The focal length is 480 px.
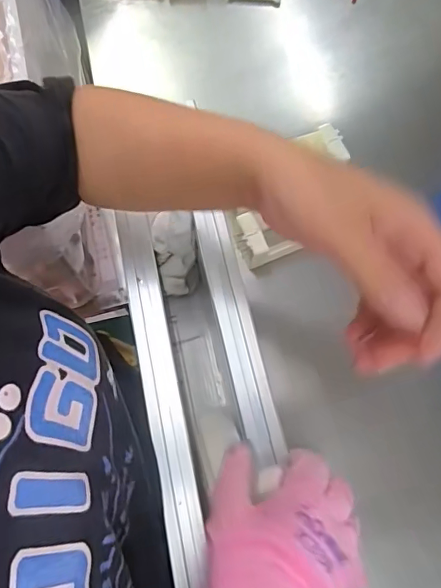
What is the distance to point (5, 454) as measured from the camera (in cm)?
22.4

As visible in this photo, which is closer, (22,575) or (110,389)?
(22,575)

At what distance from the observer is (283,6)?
690 millimetres

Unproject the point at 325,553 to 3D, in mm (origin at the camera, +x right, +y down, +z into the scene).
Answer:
(55, 140, 304)

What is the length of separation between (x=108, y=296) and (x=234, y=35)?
449 millimetres

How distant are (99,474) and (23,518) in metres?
0.049

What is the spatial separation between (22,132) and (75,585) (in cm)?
22.9

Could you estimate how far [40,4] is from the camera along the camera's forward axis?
1.992 ft

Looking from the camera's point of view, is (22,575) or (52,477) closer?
(22,575)

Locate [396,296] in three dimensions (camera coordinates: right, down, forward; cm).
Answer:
(7.7, -0.2, 22.9)

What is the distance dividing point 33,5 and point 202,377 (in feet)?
1.826

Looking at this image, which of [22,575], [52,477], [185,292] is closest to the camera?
[22,575]

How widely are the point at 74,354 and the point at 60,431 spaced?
0.040 m

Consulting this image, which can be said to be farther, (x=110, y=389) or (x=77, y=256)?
(x=77, y=256)

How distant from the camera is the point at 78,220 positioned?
51.1 cm

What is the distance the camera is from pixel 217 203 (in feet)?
0.973

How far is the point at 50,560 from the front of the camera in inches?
9.17

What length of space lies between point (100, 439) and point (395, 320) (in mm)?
166

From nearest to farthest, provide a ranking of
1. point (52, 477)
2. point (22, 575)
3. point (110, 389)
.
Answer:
point (22, 575)
point (52, 477)
point (110, 389)

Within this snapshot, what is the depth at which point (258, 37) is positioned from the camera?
69.8 centimetres

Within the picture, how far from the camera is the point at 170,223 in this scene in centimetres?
43.9

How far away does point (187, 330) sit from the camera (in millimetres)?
537

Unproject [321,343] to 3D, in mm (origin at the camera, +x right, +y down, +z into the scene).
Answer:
(139, 62, 735)
